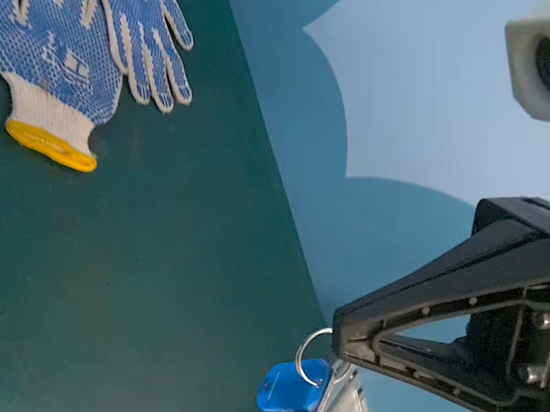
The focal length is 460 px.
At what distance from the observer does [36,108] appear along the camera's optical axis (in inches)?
13.95

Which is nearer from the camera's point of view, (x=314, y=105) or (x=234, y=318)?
(x=234, y=318)

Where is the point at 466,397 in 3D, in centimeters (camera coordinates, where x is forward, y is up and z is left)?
(17.2, -6.8, -7.1)

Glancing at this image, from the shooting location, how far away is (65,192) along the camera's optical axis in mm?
365

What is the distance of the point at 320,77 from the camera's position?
71.7cm

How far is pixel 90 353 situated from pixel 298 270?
1.259 ft

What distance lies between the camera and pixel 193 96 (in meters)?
0.560

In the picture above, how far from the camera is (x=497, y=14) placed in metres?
0.619

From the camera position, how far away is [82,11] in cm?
43.2

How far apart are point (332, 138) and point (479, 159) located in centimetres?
20.0

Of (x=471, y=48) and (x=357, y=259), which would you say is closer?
(x=471, y=48)

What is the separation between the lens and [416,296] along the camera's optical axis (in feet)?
0.552

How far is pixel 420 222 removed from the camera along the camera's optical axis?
2.260ft

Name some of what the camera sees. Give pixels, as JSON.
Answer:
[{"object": "keys", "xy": [289, 391]}]

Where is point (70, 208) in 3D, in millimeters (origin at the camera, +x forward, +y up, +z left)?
(366, -4, 169)

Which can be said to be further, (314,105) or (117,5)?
(314,105)

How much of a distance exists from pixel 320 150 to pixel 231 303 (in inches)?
11.84

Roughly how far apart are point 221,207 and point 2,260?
0.279 m
